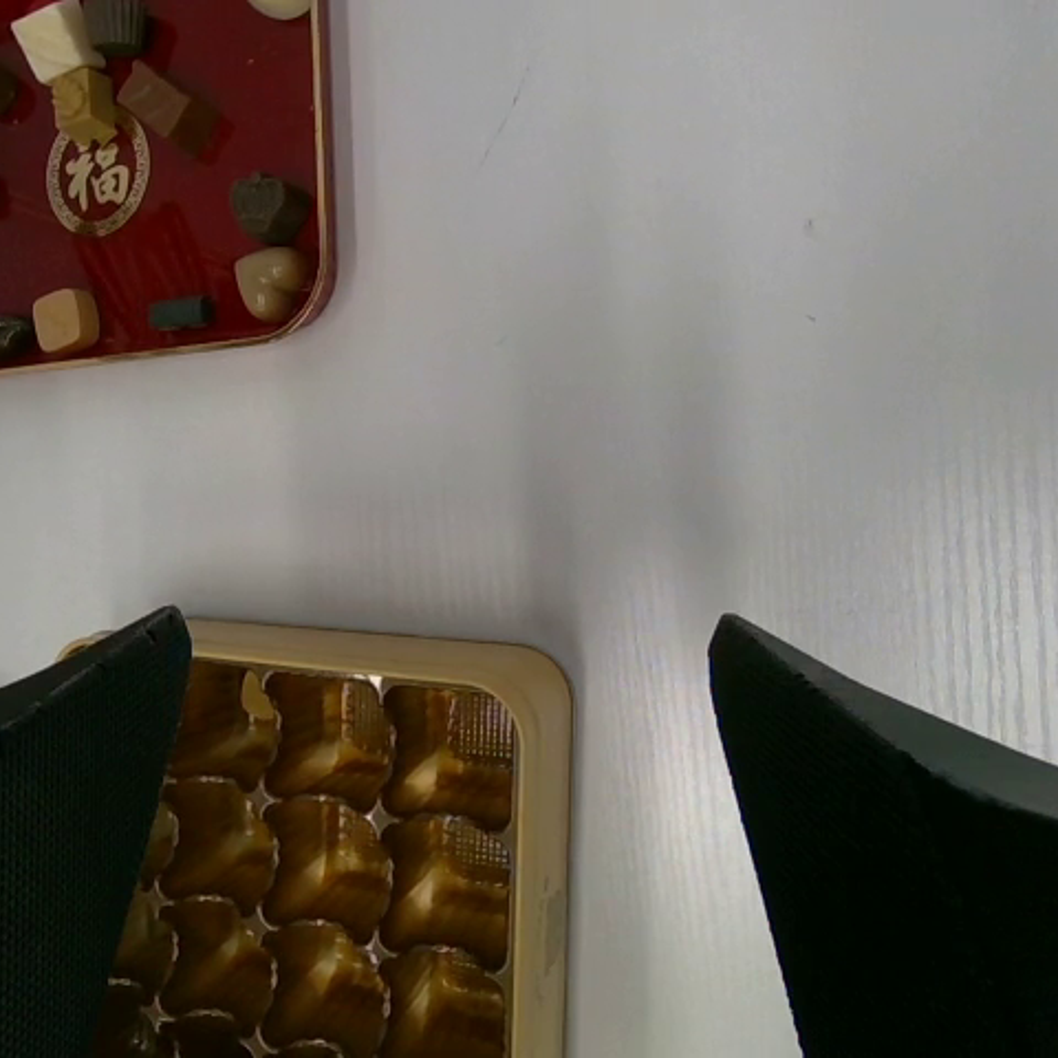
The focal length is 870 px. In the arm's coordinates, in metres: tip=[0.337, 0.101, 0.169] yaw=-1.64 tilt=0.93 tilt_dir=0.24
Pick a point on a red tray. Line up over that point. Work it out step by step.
Red tray: pixel (254, 67)
Spot straight below the gripper: (622, 582)
Error right in the image ≈ -0.143 m
Error up in the image ≈ 0.197 m
Image right, in the arm's axes = (cos(yaw), sin(yaw)) = (cos(-1.64), sin(-1.64)) = (-0.069, -0.998)
Image up, in the arm's axes = (-sin(yaw), cos(yaw)) = (0.998, -0.069)
Move = error right × image right + error up × image up = -0.143 × (-0.069, -0.998) + 0.197 × (0.998, -0.069) = (0.206, 0.129) m
Target = tip + move = (0.337, 0.101) + (0.206, 0.129) = (0.543, 0.230) m
Length of the move = √(0.206² + 0.129²) = 0.243 m
Already lined up (within 0.02 m)? 0.243 ≥ 0.02, so no
